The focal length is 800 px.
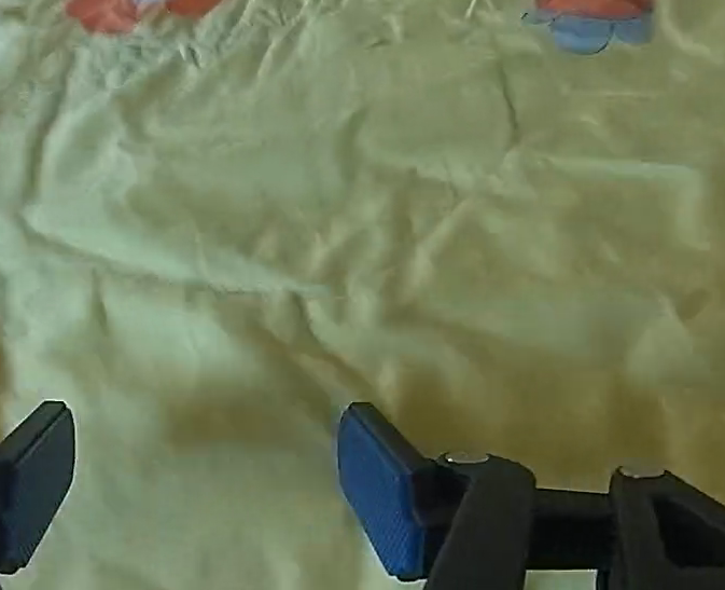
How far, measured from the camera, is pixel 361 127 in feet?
0.780

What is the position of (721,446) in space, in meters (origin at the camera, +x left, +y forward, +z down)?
(-0.072, 0.146, 0.030)

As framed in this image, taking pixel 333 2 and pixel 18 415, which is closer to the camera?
pixel 18 415

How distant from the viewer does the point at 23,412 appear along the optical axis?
0.603 feet

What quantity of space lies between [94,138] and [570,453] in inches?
7.64

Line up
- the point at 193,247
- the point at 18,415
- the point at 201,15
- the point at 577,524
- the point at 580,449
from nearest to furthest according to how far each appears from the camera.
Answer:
the point at 577,524, the point at 580,449, the point at 18,415, the point at 193,247, the point at 201,15

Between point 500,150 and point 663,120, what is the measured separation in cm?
4.9

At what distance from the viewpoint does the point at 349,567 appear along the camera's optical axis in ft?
0.469

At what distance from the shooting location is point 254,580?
0.475ft

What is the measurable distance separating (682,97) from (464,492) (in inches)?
6.51

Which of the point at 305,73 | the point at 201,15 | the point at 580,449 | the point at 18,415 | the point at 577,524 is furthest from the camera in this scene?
the point at 201,15

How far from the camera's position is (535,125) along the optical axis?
0.732ft

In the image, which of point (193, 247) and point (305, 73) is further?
point (305, 73)

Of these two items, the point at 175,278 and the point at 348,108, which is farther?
the point at 348,108

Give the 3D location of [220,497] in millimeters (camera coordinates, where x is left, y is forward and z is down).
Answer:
(28, 159, 42)

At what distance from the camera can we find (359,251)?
0.202m

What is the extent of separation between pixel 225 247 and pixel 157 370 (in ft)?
0.137

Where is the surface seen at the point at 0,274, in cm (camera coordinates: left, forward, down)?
(10.7, 22.2, -0.5)

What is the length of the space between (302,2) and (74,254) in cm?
14.8

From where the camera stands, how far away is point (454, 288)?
18.8cm

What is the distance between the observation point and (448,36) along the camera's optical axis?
0.265 meters

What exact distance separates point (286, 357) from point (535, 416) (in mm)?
58

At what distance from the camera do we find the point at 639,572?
2.77 inches
